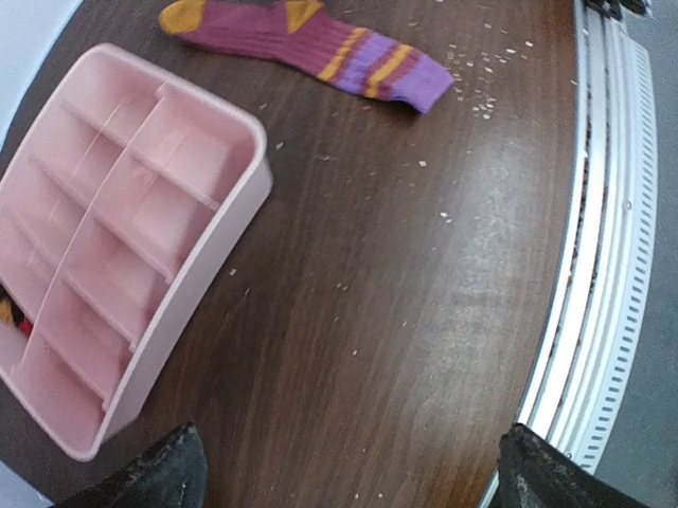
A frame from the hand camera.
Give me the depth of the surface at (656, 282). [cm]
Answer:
30.1
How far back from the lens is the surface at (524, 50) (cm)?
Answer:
32.6
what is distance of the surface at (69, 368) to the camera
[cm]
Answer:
28.9
